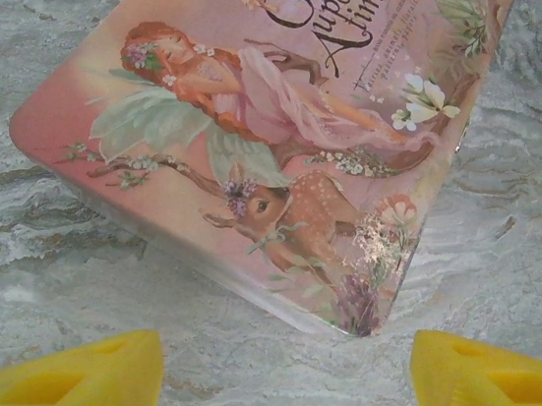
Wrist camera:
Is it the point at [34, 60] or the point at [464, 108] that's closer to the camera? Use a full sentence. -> Of the point at [34, 60] and the point at [464, 108], the lower depth value goes to the point at [464, 108].
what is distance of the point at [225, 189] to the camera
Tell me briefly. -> The point at [225, 189] is at a depth of 16.5 centimetres.
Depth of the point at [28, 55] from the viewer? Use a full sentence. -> From the viewpoint of this photo, the point at [28, 55] is 26.7 centimetres away.
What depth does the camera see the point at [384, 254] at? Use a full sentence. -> In camera coordinates, the point at [384, 254] has a depth of 16.3 centimetres.
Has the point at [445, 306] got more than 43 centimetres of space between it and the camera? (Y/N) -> N
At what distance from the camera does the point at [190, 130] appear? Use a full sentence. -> Along the camera's viewing axis, the point at [190, 130] is 17.2 centimetres out.
